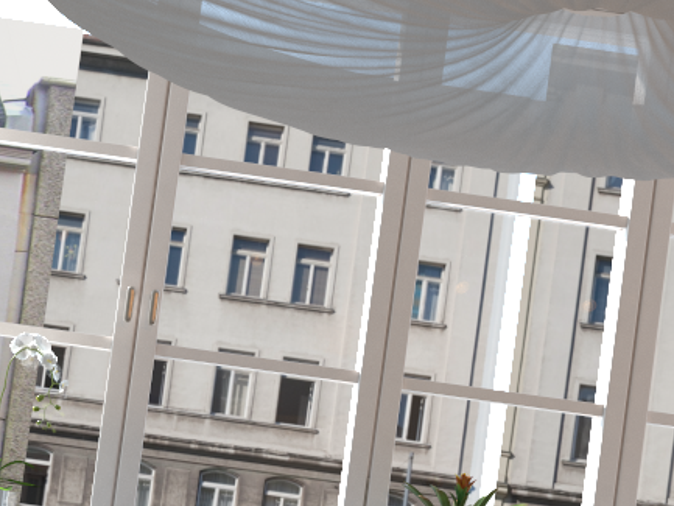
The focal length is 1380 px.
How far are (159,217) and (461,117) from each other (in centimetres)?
216

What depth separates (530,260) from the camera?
55.5 m

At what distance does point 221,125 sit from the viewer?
61.2 meters

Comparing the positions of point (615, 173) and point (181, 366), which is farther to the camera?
point (181, 366)

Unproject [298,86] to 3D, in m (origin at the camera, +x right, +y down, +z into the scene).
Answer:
(-0.05, -0.19, 1.69)

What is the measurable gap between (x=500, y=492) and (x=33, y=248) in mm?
22788

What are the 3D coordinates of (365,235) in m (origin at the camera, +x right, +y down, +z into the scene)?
(1.14, -0.67, 59.49)

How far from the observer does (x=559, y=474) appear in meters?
53.3

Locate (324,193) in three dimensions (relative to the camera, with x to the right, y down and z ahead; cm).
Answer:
(-57, -246, 6010)

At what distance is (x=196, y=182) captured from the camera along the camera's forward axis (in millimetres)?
61057

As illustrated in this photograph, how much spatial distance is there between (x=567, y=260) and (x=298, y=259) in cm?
1148

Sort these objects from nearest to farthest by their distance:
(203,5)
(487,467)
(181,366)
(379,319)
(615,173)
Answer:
(203,5), (615,173), (379,319), (487,467), (181,366)

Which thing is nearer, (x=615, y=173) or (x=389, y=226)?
(x=615, y=173)

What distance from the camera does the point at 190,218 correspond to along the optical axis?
200 feet

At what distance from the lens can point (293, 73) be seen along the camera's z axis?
5.38 feet

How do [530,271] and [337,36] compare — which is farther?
[530,271]

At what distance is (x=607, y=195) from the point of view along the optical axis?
181 feet

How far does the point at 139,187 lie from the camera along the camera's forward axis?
12.6ft

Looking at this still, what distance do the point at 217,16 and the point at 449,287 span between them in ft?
187

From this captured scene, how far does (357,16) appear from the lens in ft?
4.78

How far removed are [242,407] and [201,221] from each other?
8.32 m

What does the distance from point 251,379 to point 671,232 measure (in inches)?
2188

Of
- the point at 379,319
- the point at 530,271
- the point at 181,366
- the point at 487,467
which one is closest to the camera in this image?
the point at 379,319
